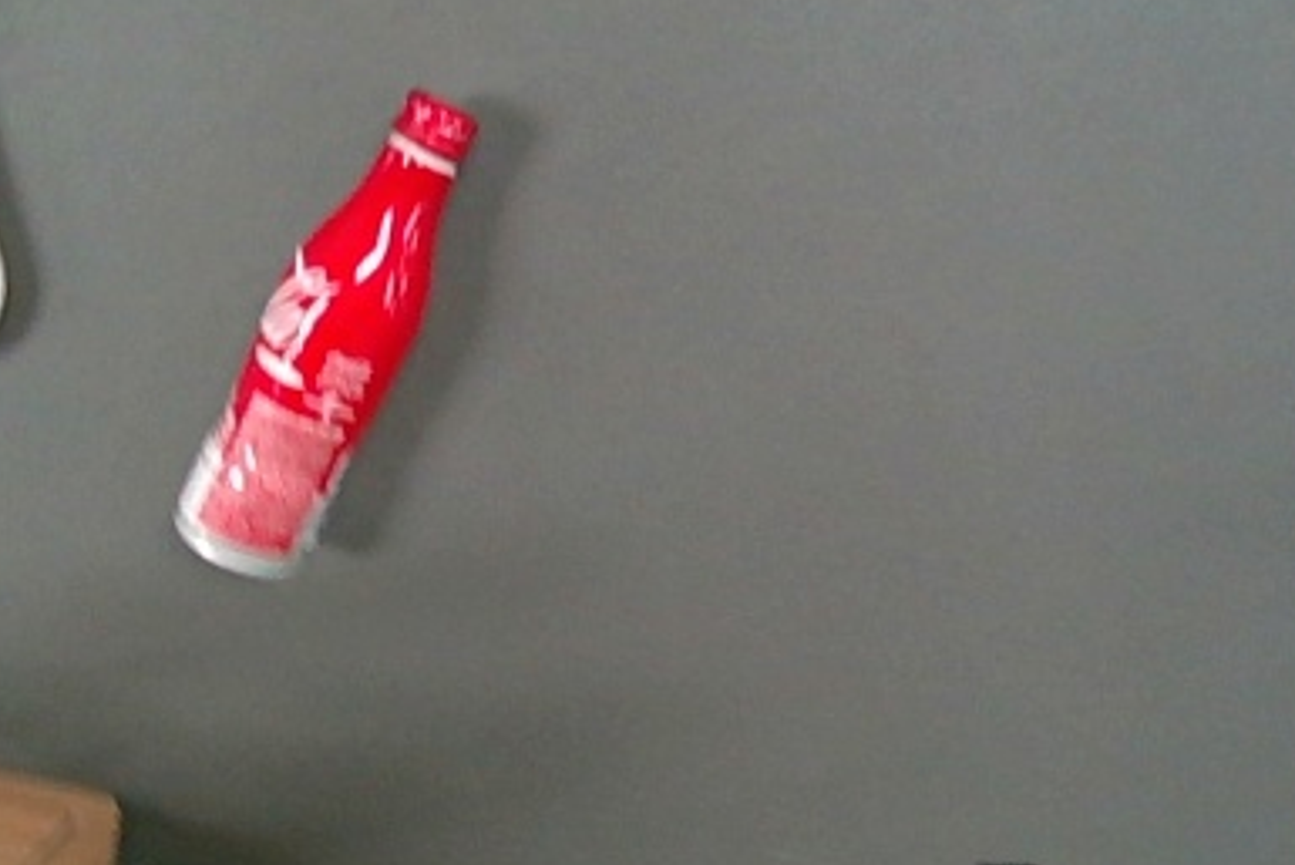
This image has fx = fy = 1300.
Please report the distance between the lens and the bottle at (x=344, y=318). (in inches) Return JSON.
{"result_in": 18.2}
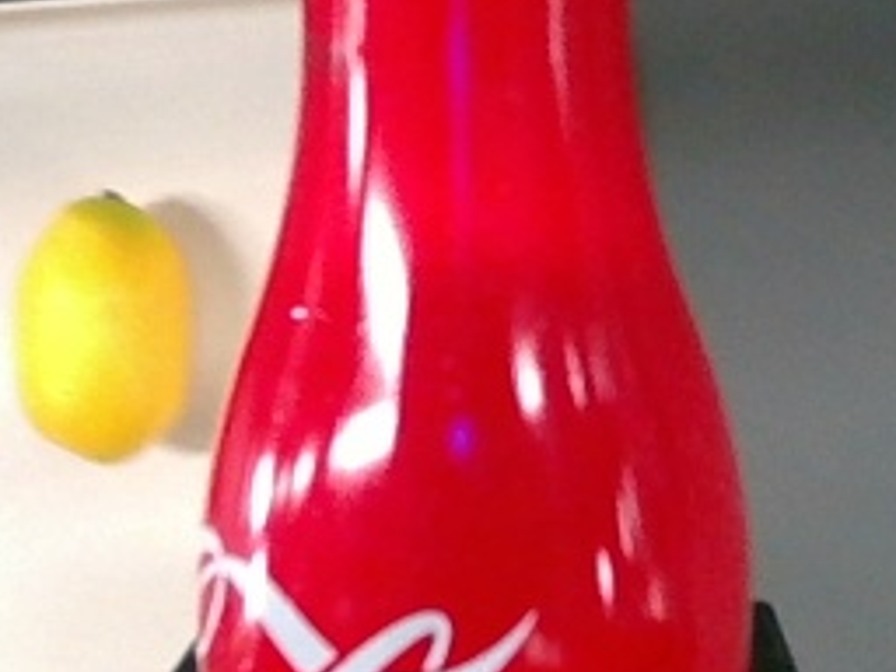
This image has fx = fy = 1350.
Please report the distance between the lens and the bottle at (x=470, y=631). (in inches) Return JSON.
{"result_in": 4.1}
